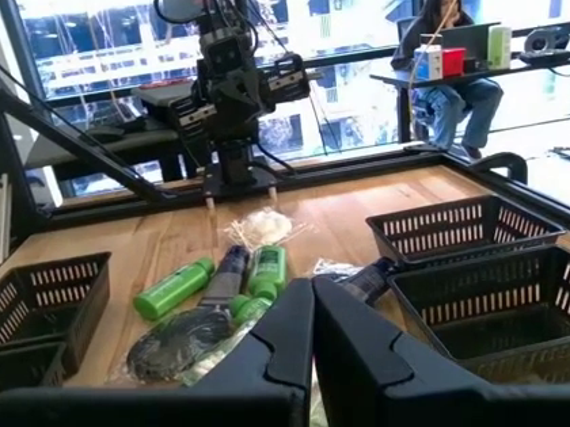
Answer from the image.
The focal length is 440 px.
Moving straight along its axis, the tool tip reaches the level of the green bottle seen at <186, 282> after 32 cm.
Relative to the jaws, the side-to-side position of the green bottle seen at <186, 282> is 11 cm to the left.
